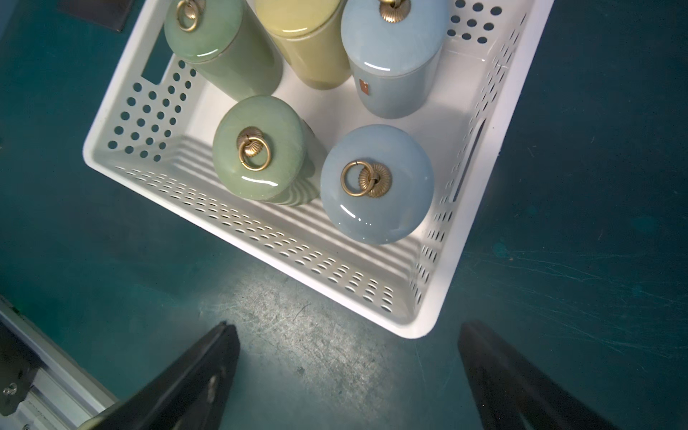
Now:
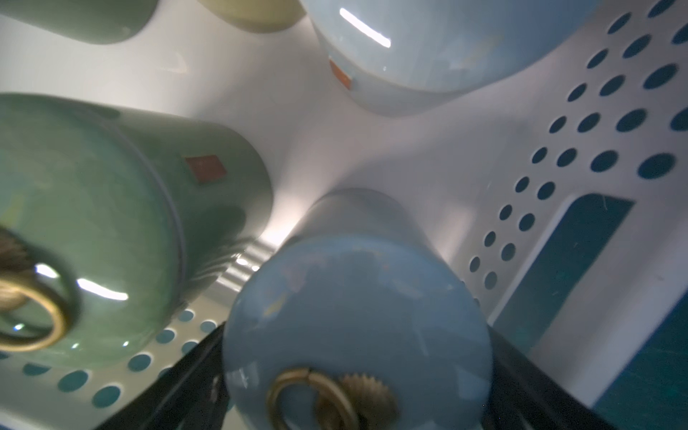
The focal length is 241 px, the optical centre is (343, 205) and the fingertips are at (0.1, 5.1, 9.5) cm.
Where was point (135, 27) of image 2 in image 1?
[270, 91]
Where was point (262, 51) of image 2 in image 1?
[323, 98]
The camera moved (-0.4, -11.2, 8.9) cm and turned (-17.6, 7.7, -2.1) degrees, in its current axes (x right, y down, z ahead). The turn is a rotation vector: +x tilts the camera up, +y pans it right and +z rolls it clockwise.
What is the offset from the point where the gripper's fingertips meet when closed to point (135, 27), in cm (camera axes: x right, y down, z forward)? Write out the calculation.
Match in image 1: (270, 91)
Lens distortion: small
With the camera's turn undone = (270, 91) rotated by (17.6, -7.7, 2.1) degrees = (217, -35)
Shift in x = 217 - 135 = 82 px
Pixels from centre = 217 - 343 = -126 px
Depth = (focal length * move right - pixels from centre * move ahead) / shift = (241 * (-0.4) - (-126) * 8.9) / 82 = (-96.4 - (-1121.4)) / 82 = 1025 / 82 = 12.5 cm
Right of the camera ≈ -10.9 cm
Down from the camera ≈ -8.6 cm
From the fingertips = (right, down, depth) - fingertips = (-10.9, -8.6, 12.5) - (0.1, 5.1, 9.5) = (-11.0, -13.7, 3.0) cm
Would the fingertips close on that exact spot? no
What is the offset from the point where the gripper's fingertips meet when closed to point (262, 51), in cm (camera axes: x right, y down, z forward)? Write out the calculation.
Match in image 1: (323, 98)
Lens distortion: small, but non-square pixels can throw off triangulation
Depth ≈ 13.3 cm
Right of the camera ≈ -4.5 cm
Down from the camera ≈ -7.9 cm
From the fingertips = (right, down, depth) - fingertips = (-4.5, -7.9, 13.3) - (0.1, 5.1, 9.5) = (-4.6, -13.0, 3.8) cm
Would the fingertips close on that exact spot? no
